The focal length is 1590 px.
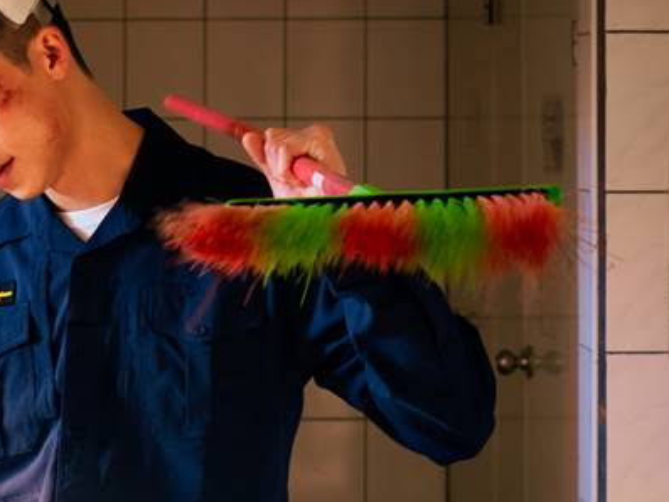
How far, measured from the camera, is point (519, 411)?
2.93 meters

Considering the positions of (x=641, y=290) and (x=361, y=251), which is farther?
(x=641, y=290)

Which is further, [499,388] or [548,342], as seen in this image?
[499,388]

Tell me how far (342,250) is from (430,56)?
2513mm

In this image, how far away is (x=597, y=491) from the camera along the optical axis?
7.56 ft

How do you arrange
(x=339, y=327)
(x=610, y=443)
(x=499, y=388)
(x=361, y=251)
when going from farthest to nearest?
(x=499, y=388)
(x=610, y=443)
(x=339, y=327)
(x=361, y=251)

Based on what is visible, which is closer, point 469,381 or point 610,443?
point 469,381

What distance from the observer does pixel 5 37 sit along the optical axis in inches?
58.1

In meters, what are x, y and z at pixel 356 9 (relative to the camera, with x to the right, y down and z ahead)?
(0.05, -0.54, 3.59)

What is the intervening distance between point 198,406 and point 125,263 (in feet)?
0.52

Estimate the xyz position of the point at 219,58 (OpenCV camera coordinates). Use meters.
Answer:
(-0.26, -0.43, 3.57)

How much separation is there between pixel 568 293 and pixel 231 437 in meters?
1.14

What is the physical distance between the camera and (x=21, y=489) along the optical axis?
148 cm

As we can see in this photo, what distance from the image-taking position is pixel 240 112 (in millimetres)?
3593

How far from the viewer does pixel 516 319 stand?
292cm

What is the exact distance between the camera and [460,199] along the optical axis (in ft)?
3.76

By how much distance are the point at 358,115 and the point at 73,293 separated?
7.10ft

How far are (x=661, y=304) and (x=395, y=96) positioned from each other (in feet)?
4.62

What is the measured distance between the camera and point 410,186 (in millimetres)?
3545

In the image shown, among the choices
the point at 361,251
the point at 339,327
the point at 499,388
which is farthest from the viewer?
the point at 499,388

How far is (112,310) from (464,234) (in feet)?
1.58

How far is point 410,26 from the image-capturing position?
3.60 metres

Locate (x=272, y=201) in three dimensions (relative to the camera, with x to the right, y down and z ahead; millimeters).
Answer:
(-46, -36, 1177)
